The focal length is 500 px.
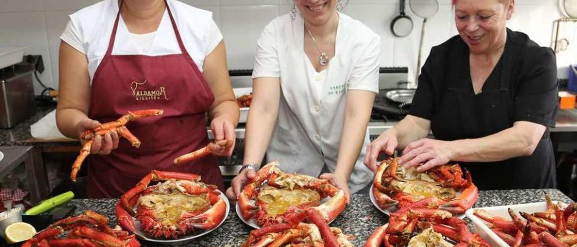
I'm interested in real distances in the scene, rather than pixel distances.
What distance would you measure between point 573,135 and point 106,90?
316 centimetres

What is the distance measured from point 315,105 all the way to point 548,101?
961 millimetres

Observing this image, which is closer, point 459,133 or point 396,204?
point 396,204

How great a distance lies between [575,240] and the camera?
4.16 ft

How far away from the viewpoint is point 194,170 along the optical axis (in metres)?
2.15

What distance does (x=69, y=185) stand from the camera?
3221mm

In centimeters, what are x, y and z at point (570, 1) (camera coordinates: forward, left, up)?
(367, -207, 90)

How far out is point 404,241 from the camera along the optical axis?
4.49 feet

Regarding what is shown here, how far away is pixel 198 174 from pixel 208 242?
0.65 metres

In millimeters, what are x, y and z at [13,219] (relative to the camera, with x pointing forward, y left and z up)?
(1490, 818, -286)

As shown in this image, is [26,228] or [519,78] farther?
[519,78]

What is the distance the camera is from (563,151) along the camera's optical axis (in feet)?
12.5

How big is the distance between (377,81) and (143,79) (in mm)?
999

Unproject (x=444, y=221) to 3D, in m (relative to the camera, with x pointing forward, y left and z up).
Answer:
(1.43, -0.44, -0.28)

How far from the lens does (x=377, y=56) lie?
224 centimetres

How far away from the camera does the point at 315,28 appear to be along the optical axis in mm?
2238

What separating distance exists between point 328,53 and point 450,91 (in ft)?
1.83

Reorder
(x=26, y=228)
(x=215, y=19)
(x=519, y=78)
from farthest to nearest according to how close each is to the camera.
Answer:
(x=215, y=19), (x=519, y=78), (x=26, y=228)

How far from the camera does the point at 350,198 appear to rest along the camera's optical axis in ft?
5.94

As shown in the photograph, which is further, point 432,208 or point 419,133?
point 419,133

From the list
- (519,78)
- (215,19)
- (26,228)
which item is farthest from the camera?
(215,19)

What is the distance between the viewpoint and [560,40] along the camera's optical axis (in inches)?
148

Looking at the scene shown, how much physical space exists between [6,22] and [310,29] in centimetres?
253
